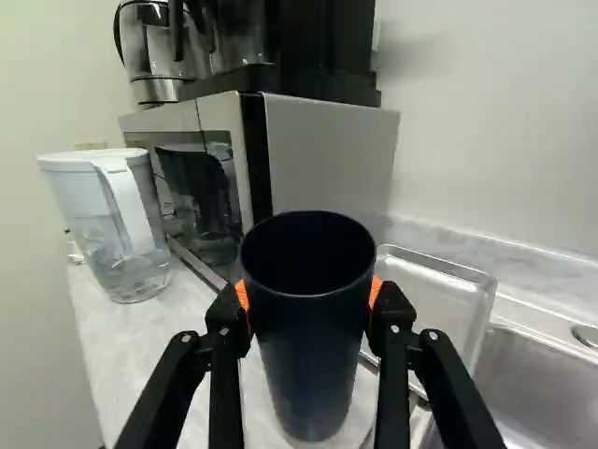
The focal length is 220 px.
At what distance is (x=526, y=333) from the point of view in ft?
1.116

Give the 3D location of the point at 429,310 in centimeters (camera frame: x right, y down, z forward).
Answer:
(21.0, 13.0, 38.2)

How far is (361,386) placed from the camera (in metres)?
0.273

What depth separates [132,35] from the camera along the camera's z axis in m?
0.406

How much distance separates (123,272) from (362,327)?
429 mm

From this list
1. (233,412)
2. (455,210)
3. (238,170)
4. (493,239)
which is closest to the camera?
(233,412)

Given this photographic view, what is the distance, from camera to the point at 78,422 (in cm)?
77.1

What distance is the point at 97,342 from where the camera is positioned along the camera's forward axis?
13.24 inches

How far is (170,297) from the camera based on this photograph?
0.425 metres

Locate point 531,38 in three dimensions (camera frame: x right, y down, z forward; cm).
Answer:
(36.0, -31.4, 33.5)

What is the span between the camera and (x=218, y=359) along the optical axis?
107mm

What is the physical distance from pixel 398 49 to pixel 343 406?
2.044ft

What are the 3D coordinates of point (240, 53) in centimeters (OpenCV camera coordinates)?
(-11.1, -30.1, 36.9)

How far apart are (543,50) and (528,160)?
17.1 centimetres

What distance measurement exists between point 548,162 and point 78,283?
3.035 feet

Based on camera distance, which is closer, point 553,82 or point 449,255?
point 553,82

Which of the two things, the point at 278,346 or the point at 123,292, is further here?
the point at 123,292

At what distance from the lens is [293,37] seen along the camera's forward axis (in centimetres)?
32.6

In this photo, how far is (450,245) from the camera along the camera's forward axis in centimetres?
49.1

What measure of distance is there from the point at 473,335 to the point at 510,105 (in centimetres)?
39.5

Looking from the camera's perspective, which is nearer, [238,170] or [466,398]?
[466,398]

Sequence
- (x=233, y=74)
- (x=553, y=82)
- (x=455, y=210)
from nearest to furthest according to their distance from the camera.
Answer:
1. (x=233, y=74)
2. (x=553, y=82)
3. (x=455, y=210)

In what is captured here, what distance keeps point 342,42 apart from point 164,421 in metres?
0.415
